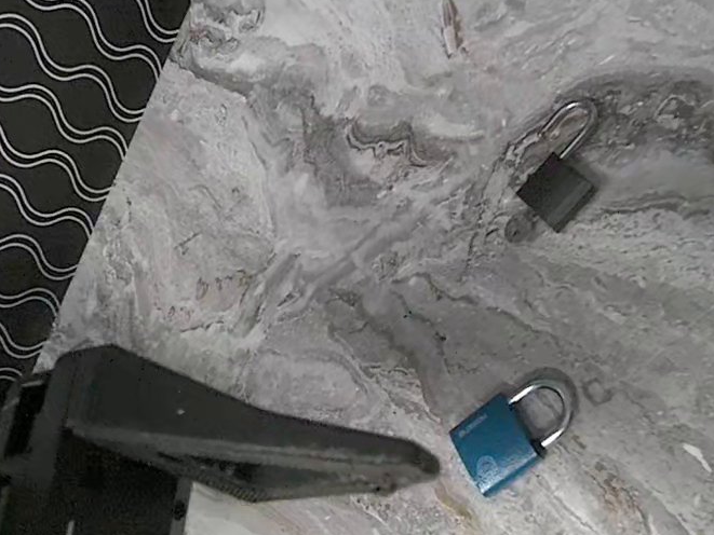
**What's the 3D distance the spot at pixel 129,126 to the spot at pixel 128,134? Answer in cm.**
~0.7 centimeters

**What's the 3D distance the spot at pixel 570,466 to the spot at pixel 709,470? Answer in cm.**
~5.9 centimeters

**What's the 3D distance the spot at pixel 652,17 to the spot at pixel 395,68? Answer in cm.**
~15.9 centimeters

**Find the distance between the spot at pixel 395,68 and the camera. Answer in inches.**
~19.4 inches

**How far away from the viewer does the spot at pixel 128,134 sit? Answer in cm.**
~72.4 centimeters

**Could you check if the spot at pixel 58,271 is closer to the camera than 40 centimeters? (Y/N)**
N

